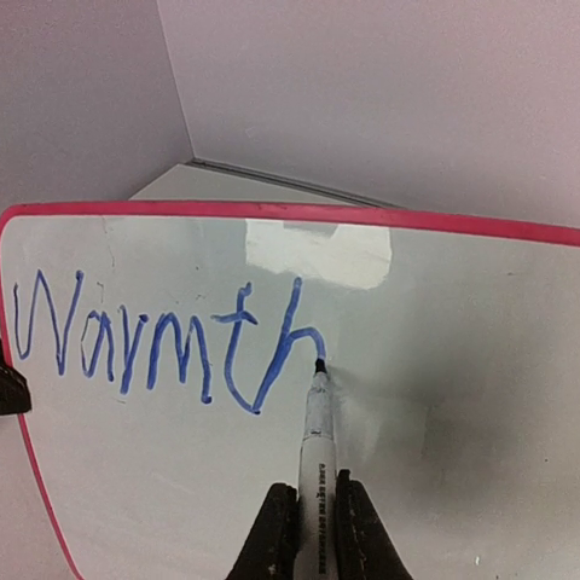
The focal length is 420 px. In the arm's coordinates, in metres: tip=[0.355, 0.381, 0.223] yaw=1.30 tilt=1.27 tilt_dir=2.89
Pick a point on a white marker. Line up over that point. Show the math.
White marker: pixel (317, 470)
Spot straight below the gripper: (322, 499)
Offset right in the image ≈ -0.001 m
Offset up in the image ≈ 0.006 m
Image right, in the arm's axes = (cos(yaw), sin(yaw)) = (cos(1.30), sin(1.30)) = (0.267, 0.964)
Image up, in the arm's axes = (-sin(yaw), cos(yaw)) = (-0.964, 0.267)
Move = offset right × image right + offset up × image up = -0.001 × (0.267, 0.964) + 0.006 × (-0.964, 0.267) = (-0.006, 0.001) m
Target = tip + move = (0.355, 0.381) + (-0.006, 0.001) = (0.349, 0.382) m
Distance to move = √((-0.006)² + 0.001²) = 0.006 m
Lined up before moving (within 0.02 m)? 0.006 < 0.02, so yes
